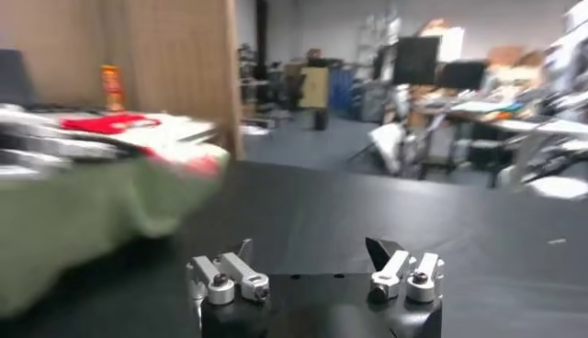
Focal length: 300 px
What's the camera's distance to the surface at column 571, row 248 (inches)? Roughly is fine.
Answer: 17 inches
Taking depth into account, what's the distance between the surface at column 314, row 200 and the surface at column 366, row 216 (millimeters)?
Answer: 92 millimeters
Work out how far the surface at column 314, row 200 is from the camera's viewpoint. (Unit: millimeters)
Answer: 525 millimeters
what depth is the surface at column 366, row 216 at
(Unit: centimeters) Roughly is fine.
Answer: 48 centimeters
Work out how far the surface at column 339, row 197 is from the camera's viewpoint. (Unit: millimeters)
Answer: 548 millimeters
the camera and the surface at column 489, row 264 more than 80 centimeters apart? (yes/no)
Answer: no
